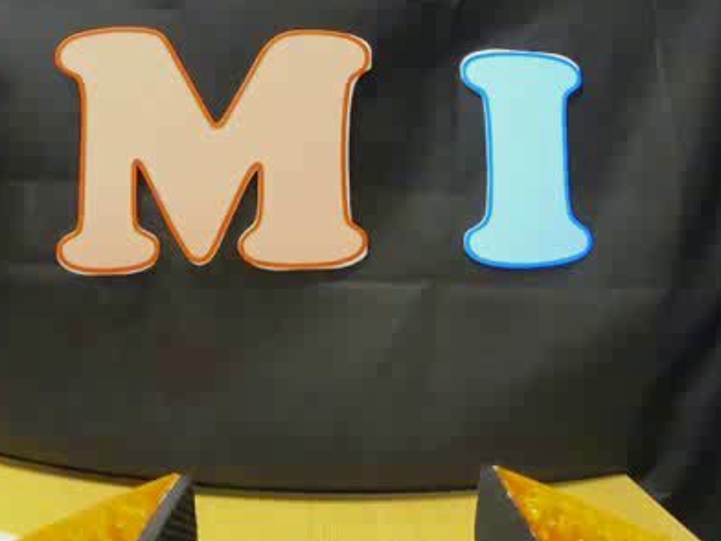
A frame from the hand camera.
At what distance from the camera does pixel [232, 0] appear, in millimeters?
555 mm

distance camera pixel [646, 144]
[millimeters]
640 mm

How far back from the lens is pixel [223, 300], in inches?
24.2 in

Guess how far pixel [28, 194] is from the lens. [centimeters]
56.2 cm

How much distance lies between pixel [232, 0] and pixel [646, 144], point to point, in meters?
0.516 m

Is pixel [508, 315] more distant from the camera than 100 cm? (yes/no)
No

